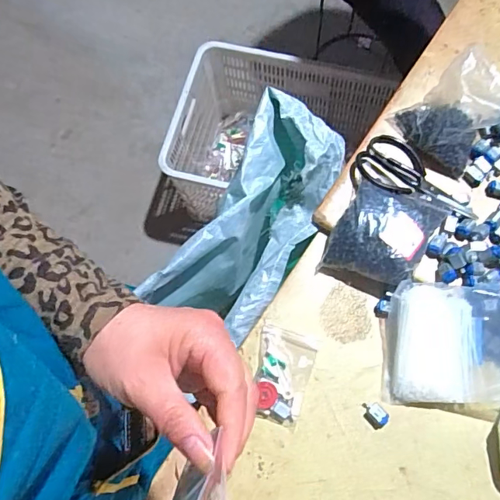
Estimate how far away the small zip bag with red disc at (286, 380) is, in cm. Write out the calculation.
Opposite edges: (291, 331), (265, 418)
Physical size: about 12.0 cm
Size in pixels = sqrt((291 - 265)^2 + (418 - 331)^2) = 91 px
Focal length: about 460 px
Distance = focal length * physical size / size in pixels = 460 * 12.0 / 91 = 60.7 cm
